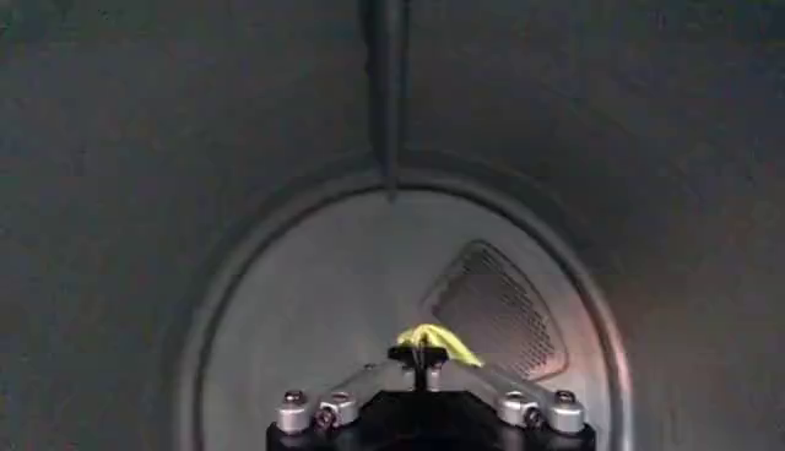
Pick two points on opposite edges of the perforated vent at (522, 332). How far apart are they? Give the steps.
Real span ~ 22.4 cm
Opposite edges: (449, 268), (562, 368)
Apparent span = sqrt((562 - 449)**2 + (368 - 268)**2) = 151 px
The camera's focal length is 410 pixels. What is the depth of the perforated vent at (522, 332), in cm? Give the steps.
Distance = focal length * real span / apparent span = 410 * 22.4 / 151 = 60.8 cm
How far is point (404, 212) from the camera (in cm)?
63.1
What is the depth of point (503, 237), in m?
0.623
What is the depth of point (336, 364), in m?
0.635
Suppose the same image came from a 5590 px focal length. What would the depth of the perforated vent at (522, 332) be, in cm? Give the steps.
Distance = focal length * real span / apparent span = 5590 * 22.4 / 151 = 829.2 cm
